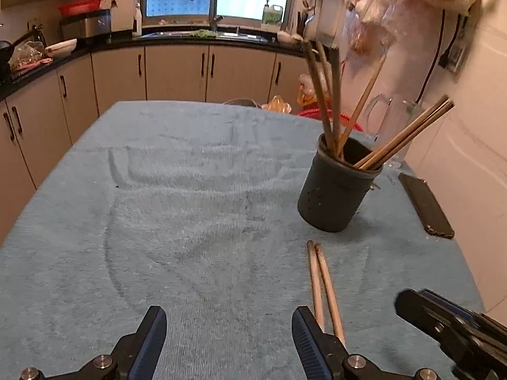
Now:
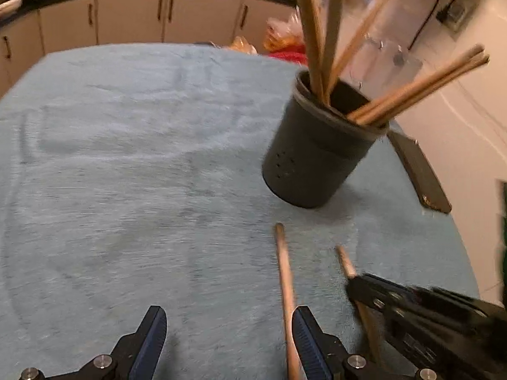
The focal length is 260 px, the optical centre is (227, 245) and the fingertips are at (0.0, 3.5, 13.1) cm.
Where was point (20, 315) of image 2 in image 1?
[122, 287]
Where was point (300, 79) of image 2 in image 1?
[321, 139]
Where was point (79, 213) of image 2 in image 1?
[169, 225]
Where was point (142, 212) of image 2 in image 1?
[216, 227]
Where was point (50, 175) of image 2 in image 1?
[143, 198]
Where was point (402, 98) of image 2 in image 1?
[388, 147]
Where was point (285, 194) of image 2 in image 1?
[314, 221]
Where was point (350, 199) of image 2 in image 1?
[363, 227]
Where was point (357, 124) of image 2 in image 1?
[360, 170]
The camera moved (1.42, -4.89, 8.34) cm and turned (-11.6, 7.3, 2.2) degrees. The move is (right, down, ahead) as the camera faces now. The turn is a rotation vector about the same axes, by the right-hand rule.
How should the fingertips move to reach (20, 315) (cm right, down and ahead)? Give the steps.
Same point in image 1: (122, 287)
Lens distortion: too large to triangulate
Depth ≈ 13.0 cm
Right of the camera ≈ -14.1 cm
Down from the camera ≈ 4.7 cm
From the fingertips = (right, down, depth) - fingertips = (-14.1, 4.7, 13.0) - (0.0, 3.5, 13.1) = (-14.1, 1.2, -0.1) cm
Is that point where the fingertips would close? no
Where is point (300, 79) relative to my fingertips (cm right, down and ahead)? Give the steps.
Same point in image 1: (321, 139)
Lens distortion: too large to triangulate
Depth ≈ 15.1 cm
Right of the camera ≈ 5.2 cm
Down from the camera ≈ -11.8 cm
From the fingertips = (right, down, depth) - fingertips = (5.2, -11.8, 15.1) - (0.0, 3.5, 13.1) = (5.2, -15.3, 2.0) cm
Is that point where the fingertips would close? no
